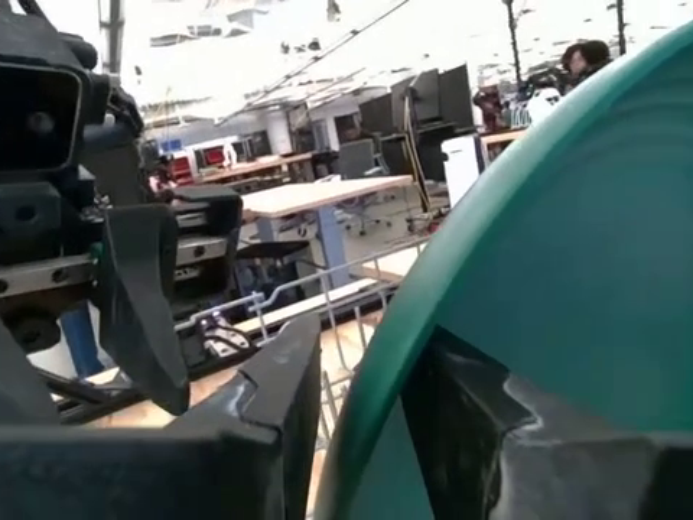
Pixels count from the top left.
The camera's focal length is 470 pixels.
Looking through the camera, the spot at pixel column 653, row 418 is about 6 in away.
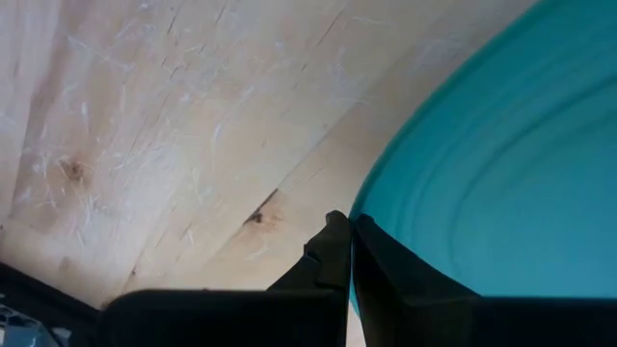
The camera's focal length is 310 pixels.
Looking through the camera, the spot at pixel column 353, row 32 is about 5 in away.
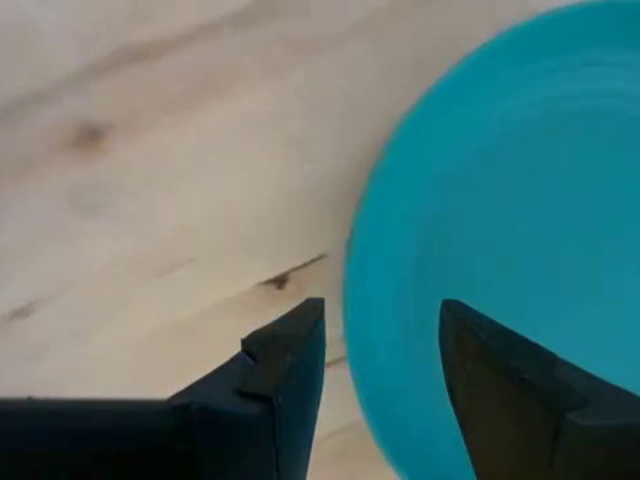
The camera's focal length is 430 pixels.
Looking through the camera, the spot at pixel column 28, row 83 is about 8 in away.
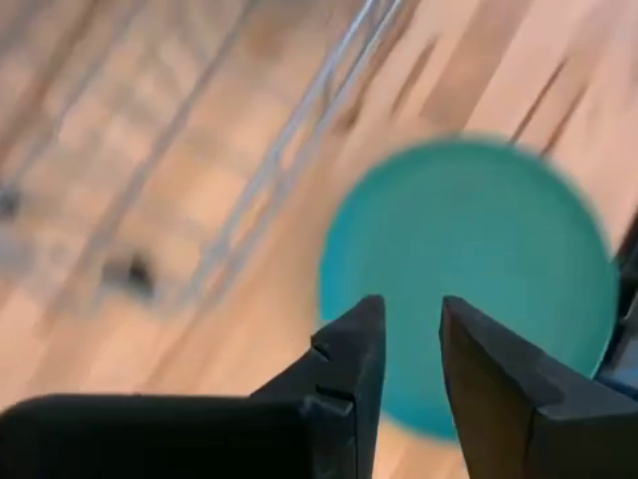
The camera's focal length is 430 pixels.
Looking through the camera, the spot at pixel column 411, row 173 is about 15 in away.
